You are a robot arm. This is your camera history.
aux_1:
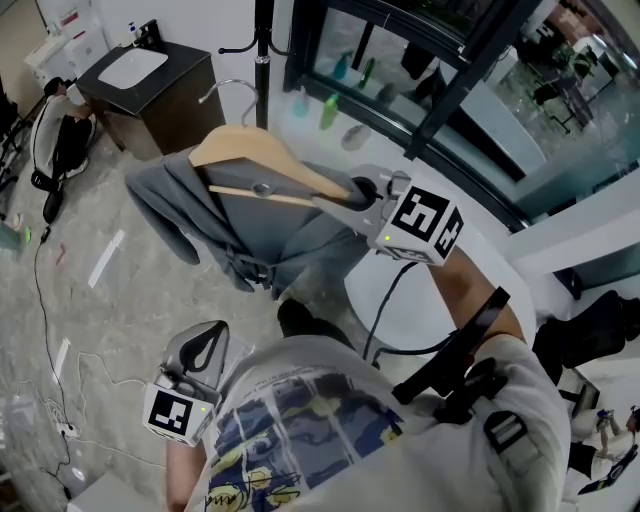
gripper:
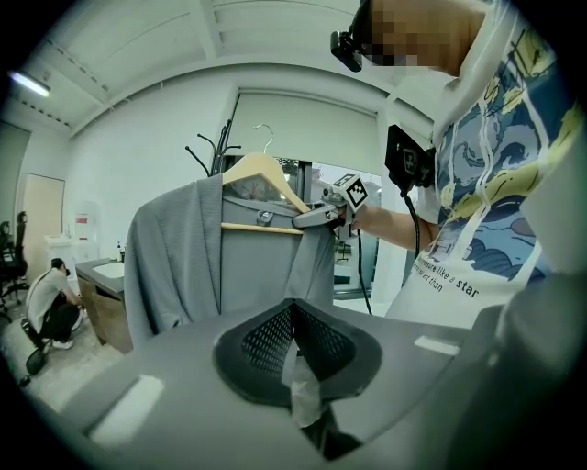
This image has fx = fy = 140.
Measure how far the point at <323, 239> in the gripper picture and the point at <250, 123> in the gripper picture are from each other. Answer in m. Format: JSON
{"estimate_m": 1.341}
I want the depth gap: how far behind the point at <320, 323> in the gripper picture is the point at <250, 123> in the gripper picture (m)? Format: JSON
{"estimate_m": 0.980}
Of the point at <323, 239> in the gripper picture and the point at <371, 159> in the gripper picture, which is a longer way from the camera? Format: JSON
{"estimate": "point at <371, 159> in the gripper picture"}
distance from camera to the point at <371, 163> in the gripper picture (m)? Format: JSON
{"estimate_m": 1.186}
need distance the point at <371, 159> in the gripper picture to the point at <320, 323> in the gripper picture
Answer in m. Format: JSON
{"estimate_m": 1.563}
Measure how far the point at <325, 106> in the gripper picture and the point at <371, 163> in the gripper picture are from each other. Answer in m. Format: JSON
{"estimate_m": 0.765}
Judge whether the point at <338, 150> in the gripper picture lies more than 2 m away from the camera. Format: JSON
{"estimate": false}
